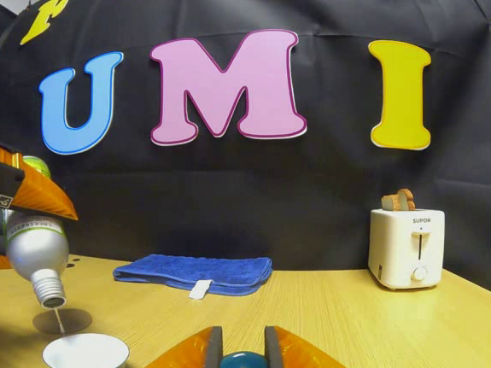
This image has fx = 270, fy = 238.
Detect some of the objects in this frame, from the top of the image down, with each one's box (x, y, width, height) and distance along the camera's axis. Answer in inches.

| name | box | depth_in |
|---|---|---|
| pink letter M | [150, 30, 157, 116] | 21.5 |
| yellow letter I | [368, 40, 63, 110] | 20.5 |
| blue letter U | [38, 51, 85, 104] | 26.1 |
| bread slice | [381, 189, 35, 22] | 19.9 |
| white toaster | [368, 209, 77, 80] | 16.5 |
| blue towel | [114, 254, 158, 41] | 21.4 |

